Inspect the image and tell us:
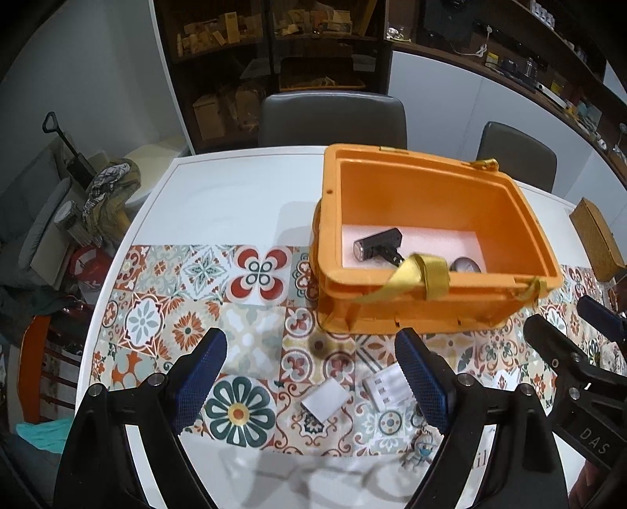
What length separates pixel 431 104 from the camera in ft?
2.27

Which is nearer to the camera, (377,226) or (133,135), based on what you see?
(377,226)

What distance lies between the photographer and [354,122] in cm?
52.2

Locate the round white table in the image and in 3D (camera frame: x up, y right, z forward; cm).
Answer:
(235,188), at (15.9, -15.2, 45.6)

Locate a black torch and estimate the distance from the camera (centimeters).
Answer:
(378, 244), 32.3 centimeters

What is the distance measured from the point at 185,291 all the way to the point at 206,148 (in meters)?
0.96

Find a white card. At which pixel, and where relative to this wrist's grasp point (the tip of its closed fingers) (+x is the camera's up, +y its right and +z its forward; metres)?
[324, 399], offset (-0.113, 0.016, 0.107)

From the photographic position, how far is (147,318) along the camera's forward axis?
31.2cm

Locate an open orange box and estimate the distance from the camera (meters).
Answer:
(431, 309), 0.248 meters

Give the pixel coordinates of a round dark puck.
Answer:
(465, 266)

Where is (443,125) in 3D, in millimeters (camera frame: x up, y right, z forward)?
(586, 551, 760)

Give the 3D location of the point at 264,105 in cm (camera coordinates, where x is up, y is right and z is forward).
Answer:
(39.6, -11.3, 49.0)

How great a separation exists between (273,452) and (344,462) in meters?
0.09

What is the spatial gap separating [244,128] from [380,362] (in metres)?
1.13

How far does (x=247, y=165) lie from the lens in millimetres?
498

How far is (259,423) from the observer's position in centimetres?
24.2

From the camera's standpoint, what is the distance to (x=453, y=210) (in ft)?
1.06

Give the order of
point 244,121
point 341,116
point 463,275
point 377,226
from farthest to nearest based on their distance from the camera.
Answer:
point 244,121 > point 341,116 > point 377,226 > point 463,275

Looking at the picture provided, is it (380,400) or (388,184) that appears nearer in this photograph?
(380,400)

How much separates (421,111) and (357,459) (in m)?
1.05

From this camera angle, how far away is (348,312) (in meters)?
0.26

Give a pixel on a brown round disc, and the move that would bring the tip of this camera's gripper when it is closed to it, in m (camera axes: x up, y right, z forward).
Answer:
[319,345], offset (-0.065, 0.012, 0.162)

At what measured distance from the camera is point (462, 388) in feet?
0.21
